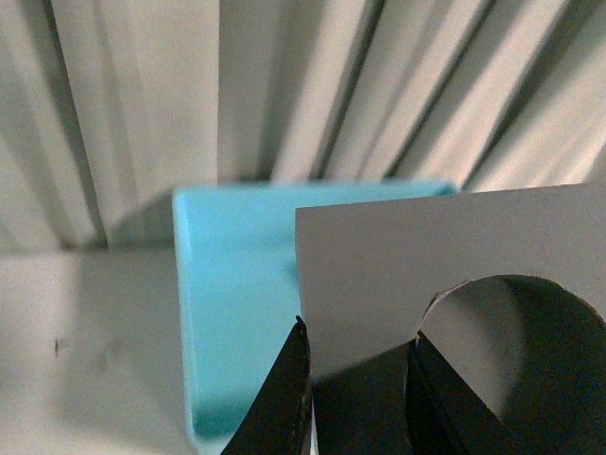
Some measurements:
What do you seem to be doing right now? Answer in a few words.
Handling a grey object, apparently
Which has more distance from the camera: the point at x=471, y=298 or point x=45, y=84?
point x=45, y=84
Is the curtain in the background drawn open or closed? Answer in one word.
Closed
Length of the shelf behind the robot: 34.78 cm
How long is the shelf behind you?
The shelf behind me is 34.78 cm long.
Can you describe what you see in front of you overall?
A grey object with a curved, dark opening is close to the camera, right at the black gripper tips. Behind it, a light blue, box-like item sits on a pale surface. Pale curtains hang across the background, and most of the view is a little blurry.
